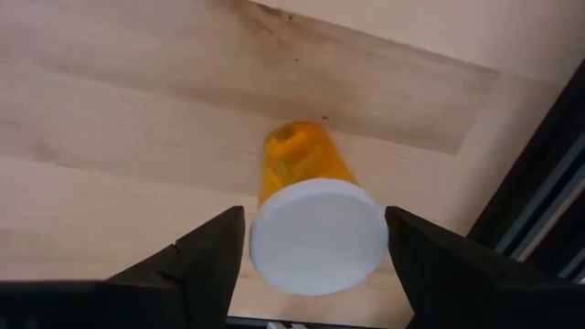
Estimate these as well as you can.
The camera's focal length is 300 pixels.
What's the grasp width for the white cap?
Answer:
42 mm
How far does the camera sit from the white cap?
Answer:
88 mm
